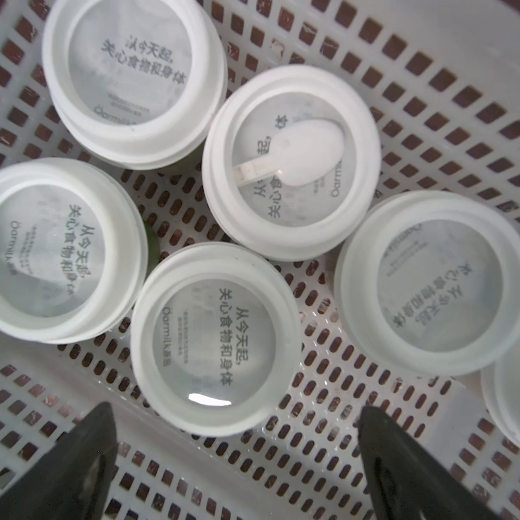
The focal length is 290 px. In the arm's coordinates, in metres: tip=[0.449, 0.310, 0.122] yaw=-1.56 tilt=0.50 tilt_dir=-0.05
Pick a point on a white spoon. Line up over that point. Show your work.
White spoon: pixel (291, 162)
Where the gripper would land: (236, 395)
Offset right in the image ≈ 0.021 m
Offset up in the image ≈ 0.087 m
Image right, in the arm's axes = (cos(yaw), sin(yaw)) = (cos(-1.56), sin(-1.56)) = (0.011, -1.000)
Image up, in the arm's axes = (-sin(yaw), cos(yaw)) = (1.000, 0.011)
Move = offset right * image right + offset up * image up = 0.021 * (0.011, -1.000) + 0.087 * (1.000, 0.011) = (0.087, -0.020) m
Target = tip + move = (0.449, 0.310) + (0.087, -0.020) = (0.536, 0.290) m
Length of the move = sqrt(0.087^2 + (-0.020)^2) = 0.089 m
Lined up to begin with (within 0.02 m)? 0.089 >= 0.02, so no
